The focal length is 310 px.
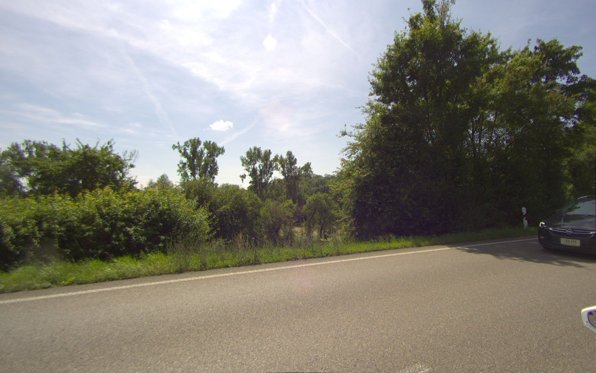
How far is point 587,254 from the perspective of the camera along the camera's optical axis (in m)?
7.42

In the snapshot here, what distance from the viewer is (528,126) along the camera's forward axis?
1638 centimetres

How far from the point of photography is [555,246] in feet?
27.7

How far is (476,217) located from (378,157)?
4851 millimetres

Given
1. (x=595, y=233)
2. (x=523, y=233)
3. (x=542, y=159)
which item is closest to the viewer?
(x=595, y=233)

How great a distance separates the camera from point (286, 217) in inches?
1274

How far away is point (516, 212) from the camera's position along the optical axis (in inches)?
576

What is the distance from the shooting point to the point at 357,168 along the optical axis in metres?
11.2

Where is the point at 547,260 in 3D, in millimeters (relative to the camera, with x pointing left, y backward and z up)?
(-5391, -6661, -1512)

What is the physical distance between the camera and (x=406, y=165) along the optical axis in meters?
11.7

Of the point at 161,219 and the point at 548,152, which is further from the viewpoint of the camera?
the point at 548,152

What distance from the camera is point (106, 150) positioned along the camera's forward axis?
23.4 metres

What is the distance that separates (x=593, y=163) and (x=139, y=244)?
91.7 ft

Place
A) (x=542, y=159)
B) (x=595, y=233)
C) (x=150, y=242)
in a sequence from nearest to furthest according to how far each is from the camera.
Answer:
(x=150, y=242) → (x=595, y=233) → (x=542, y=159)

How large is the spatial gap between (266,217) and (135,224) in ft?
82.8

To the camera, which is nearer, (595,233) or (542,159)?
(595,233)

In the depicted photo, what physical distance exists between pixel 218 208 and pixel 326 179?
55.9ft

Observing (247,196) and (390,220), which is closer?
(390,220)

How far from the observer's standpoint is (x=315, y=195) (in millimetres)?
34187

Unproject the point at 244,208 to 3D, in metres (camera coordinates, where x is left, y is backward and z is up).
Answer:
(5.39, -29.68, -1.85)

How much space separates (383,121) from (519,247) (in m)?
6.34

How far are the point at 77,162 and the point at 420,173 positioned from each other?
2313 cm

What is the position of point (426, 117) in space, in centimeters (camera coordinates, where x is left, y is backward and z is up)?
(-517, -1253, 281)
